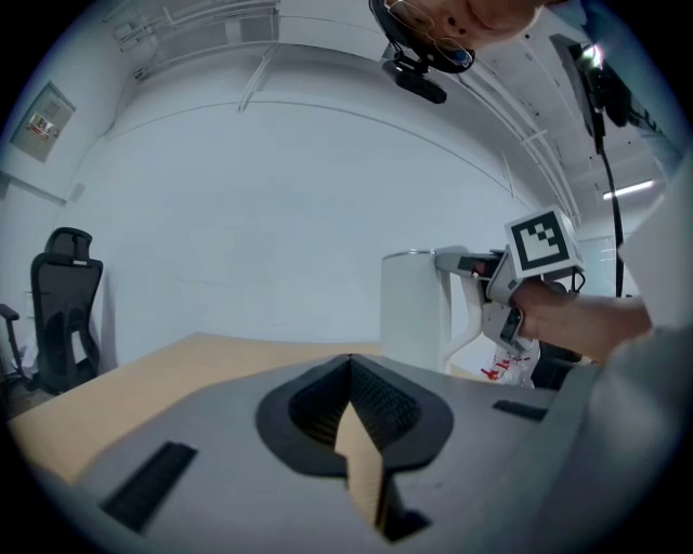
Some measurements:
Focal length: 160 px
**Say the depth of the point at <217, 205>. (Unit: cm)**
It's roughly 59.9 cm from the lens.

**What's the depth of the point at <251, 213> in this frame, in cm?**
Close to 64.2 cm.

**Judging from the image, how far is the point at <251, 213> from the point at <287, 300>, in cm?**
I get 42.1 cm.

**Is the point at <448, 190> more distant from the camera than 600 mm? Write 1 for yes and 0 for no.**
1

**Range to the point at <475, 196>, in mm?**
Roughly 1016 mm from the viewpoint.

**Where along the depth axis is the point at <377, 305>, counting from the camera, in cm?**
Around 78.1 cm.

